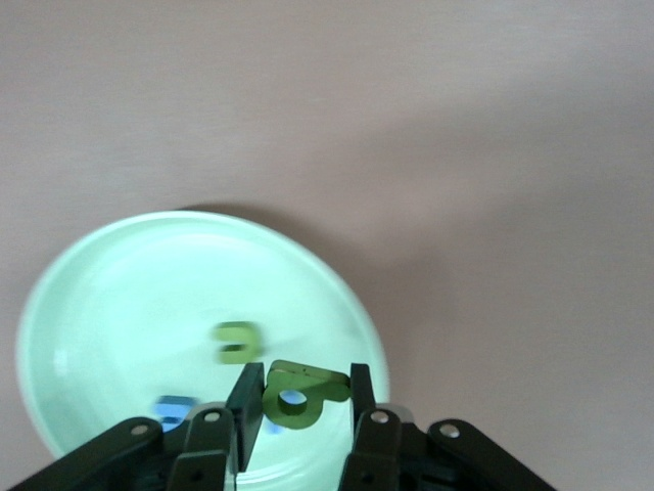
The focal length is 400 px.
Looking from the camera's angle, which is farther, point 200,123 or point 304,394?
point 200,123

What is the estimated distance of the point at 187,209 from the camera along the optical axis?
21.9 centimetres

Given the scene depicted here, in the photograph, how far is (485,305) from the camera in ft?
0.743

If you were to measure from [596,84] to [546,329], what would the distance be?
0.438 feet

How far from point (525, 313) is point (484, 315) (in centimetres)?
2.3

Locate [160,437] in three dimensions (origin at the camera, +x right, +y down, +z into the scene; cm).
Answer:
(-4.8, 5.3, 11.0)

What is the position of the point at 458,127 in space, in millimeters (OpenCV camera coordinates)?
(66, -63, 203)

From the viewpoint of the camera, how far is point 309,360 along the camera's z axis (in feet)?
0.761

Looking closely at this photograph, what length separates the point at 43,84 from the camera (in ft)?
0.673

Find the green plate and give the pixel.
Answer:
(123,286)

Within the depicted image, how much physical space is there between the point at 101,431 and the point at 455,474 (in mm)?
235

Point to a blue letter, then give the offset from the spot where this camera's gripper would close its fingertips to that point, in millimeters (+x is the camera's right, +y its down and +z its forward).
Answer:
(174, 409), offset (-85, 35, 75)

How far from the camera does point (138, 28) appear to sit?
0.646 ft

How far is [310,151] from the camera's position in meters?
0.209

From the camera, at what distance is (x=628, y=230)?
0.213m

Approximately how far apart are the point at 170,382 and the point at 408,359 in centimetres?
14.6

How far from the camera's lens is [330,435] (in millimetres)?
239

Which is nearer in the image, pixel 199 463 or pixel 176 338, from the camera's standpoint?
pixel 199 463

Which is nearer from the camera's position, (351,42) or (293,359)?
(351,42)
